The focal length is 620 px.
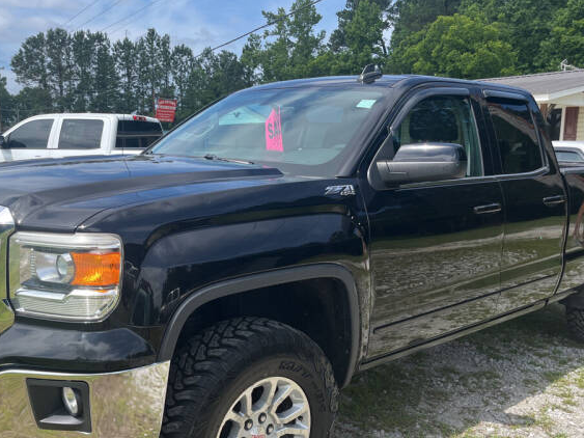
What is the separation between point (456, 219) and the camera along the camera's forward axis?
3319mm

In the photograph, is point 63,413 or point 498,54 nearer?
point 63,413

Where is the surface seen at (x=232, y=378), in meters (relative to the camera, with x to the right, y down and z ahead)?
(-0.22, 0.60, 2.32)

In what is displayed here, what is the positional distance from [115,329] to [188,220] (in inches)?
18.2

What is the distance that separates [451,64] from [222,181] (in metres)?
49.4

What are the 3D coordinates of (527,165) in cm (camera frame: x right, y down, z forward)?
(150, -34, 402)

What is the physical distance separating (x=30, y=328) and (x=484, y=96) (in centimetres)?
298

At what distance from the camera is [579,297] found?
492 centimetres

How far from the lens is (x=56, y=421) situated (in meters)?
2.11

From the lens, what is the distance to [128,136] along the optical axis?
11628 millimetres

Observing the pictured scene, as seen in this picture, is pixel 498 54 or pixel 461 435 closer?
pixel 461 435

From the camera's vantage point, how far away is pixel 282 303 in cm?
289

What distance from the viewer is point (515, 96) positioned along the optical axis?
417cm

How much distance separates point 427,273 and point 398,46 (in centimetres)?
6594

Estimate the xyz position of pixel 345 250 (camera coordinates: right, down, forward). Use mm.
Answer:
(237, 140, 2732)

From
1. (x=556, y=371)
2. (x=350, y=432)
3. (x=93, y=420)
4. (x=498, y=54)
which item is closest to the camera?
(x=93, y=420)

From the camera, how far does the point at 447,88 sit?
3.65 metres

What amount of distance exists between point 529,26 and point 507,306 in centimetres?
5631

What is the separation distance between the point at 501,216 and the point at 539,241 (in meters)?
0.53

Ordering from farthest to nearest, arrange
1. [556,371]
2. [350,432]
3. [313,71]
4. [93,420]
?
[313,71] → [556,371] → [350,432] → [93,420]

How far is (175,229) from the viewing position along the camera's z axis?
86.9 inches

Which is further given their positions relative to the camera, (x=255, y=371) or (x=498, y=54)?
(x=498, y=54)

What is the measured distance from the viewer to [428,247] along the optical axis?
3.16 m
